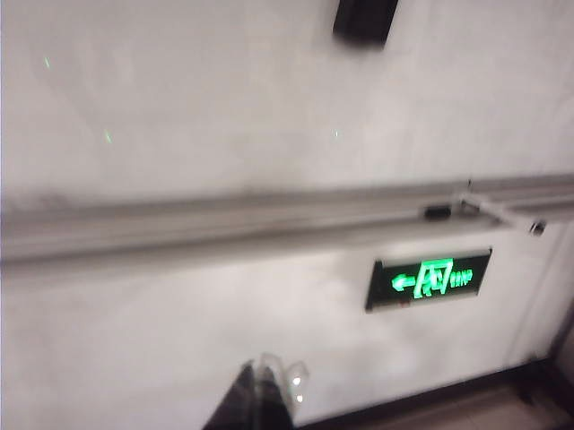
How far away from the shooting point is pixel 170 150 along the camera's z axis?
0.42 m

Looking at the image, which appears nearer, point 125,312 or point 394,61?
point 394,61

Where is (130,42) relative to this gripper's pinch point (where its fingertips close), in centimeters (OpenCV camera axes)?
(-13.5, -19.1, 26.5)

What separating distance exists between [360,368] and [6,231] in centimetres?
103.9

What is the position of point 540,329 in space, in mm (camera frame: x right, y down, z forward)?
(885, 408, 1473)

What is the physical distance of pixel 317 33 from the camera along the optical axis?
1.349ft

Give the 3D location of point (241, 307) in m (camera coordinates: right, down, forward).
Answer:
(-0.122, 0.211, 0.936)

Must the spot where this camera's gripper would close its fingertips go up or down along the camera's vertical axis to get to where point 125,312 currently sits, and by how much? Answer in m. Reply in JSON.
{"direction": "down", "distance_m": 0.158}

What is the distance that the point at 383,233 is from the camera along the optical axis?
19.49 inches

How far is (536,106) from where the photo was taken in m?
0.55

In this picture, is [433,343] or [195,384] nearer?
[195,384]

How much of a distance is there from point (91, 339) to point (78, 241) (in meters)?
0.52

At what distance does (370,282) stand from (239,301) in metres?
0.35

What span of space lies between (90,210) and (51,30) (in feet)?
0.55

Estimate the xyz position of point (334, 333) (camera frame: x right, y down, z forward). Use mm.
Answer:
(106, 315, 1090)

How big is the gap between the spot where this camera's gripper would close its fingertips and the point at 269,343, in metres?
0.97

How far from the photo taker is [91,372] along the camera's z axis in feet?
2.86

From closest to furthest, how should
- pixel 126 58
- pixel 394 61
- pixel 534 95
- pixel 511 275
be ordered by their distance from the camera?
pixel 126 58
pixel 394 61
pixel 534 95
pixel 511 275

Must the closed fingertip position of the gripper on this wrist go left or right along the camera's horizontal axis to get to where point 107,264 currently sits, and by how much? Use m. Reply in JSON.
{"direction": "left", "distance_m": 0.174}

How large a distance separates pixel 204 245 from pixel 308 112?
0.18m

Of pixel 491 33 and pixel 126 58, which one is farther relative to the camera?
pixel 491 33

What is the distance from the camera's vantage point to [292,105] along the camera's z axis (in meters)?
0.44

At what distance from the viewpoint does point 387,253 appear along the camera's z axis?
1026mm

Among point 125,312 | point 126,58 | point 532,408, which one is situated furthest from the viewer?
point 532,408

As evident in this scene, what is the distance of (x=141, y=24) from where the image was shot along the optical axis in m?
0.36

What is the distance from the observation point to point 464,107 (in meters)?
0.52

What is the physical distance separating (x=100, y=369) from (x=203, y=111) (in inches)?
28.12
